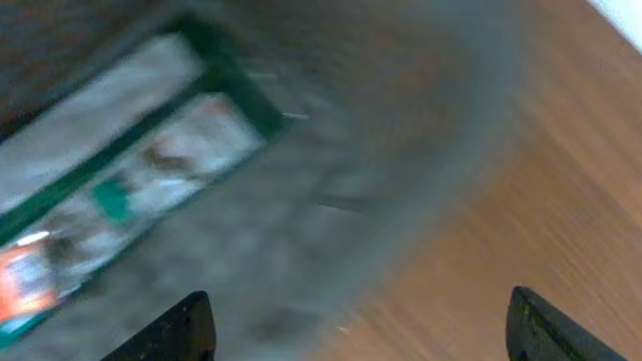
Judge whether the surface at <393, 186> lies more than 25 cm away from the camera. (Y/N) Y
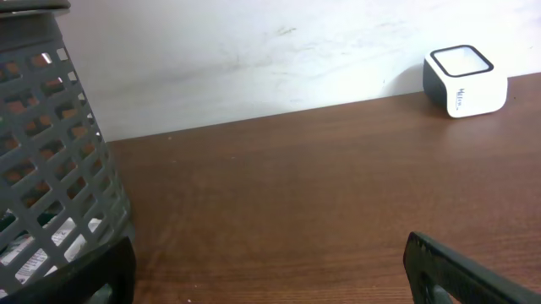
Judge whether the surface at <254, 137> lies more than 100 cm away from the camera. (Y/N) N
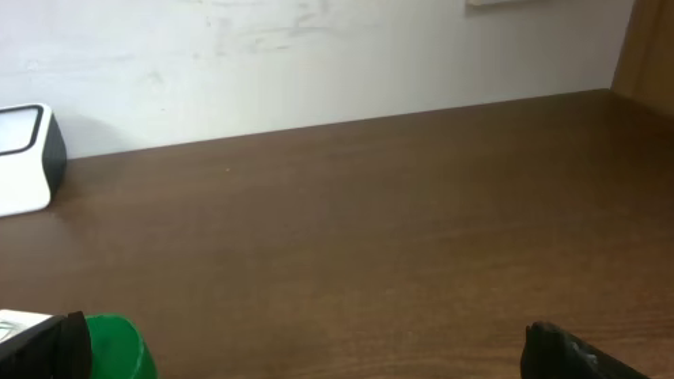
Judge whether the surface at <25, 376> lies more than 10 cm away from the camera. (Y/N) N
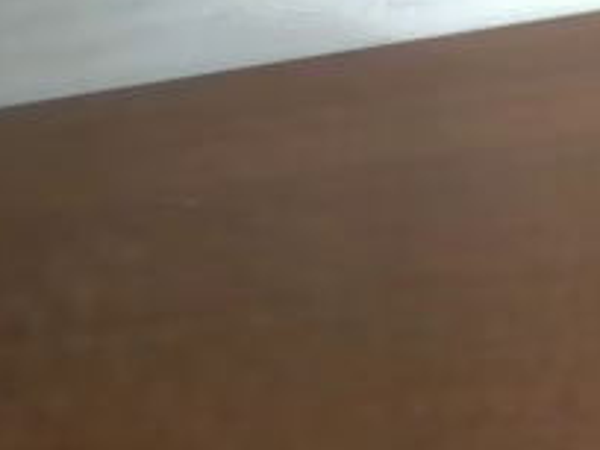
Judge whether the surface at <392, 30> lies more than 120 cm away from the camera. (Y/N) N
